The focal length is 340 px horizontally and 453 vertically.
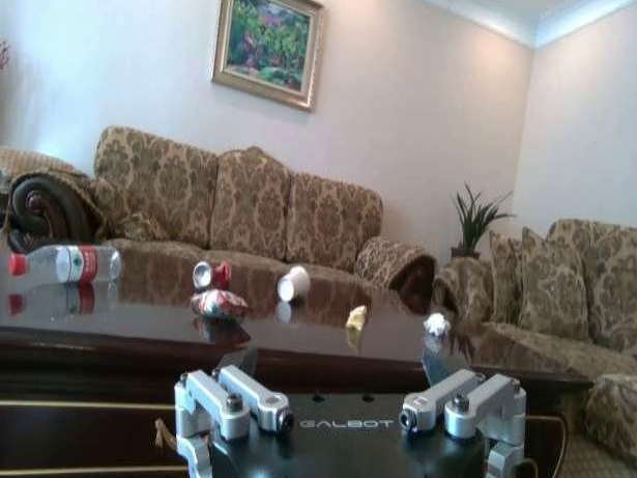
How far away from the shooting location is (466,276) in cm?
197.6

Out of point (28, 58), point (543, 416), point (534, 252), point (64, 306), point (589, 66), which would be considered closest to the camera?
point (64, 306)

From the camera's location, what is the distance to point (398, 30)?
3.12 metres

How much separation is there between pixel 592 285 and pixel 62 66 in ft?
11.90

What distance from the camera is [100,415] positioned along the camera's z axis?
2.035ft

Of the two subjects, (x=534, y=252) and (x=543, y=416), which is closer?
(x=543, y=416)

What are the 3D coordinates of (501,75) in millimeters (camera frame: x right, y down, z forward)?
(1884, -1261, 3460)

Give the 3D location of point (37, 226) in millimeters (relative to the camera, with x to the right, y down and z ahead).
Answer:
(-1374, -45, 1637)

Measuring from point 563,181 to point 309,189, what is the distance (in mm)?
2368

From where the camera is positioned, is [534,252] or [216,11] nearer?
[534,252]

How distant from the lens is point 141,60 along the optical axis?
8.414 ft

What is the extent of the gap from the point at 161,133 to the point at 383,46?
6.595 ft

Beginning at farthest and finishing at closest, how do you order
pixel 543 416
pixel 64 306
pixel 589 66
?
pixel 589 66 → pixel 543 416 → pixel 64 306

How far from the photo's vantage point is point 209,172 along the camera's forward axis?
96.76 inches

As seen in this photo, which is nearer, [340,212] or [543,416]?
[543,416]

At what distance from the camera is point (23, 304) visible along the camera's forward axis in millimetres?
636

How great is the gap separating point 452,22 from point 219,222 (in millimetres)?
2636

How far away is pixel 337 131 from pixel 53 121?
216.8cm

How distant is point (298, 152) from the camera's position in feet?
9.61

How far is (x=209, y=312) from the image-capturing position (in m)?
0.75

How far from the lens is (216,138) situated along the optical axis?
107.92 inches

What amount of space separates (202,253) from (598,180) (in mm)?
3165

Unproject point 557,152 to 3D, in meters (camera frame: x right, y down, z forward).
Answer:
(2.260, -0.609, 3.167)
